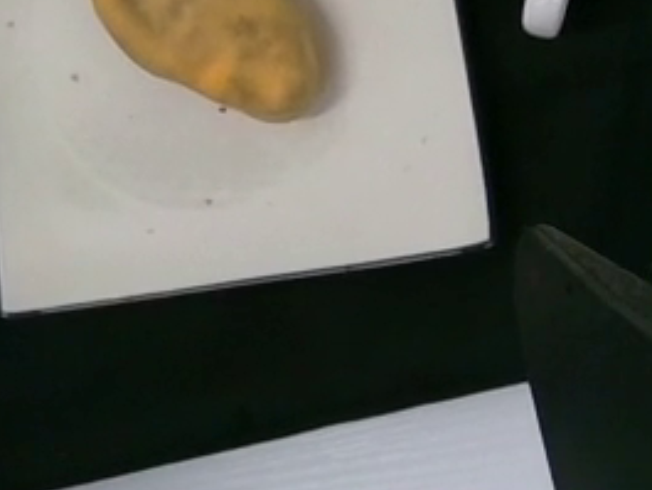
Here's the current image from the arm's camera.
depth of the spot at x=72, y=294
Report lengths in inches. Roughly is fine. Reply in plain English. The spot at x=72, y=294 is at a depth of 16 in.
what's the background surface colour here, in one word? black
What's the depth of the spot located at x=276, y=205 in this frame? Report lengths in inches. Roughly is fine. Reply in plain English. From the lens, the spot located at x=276, y=205 is about 15 in away.
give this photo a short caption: lumpy yellowish-brown item on a white square
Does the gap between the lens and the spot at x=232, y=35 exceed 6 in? Yes
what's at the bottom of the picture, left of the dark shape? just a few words a flat white sheet or panel
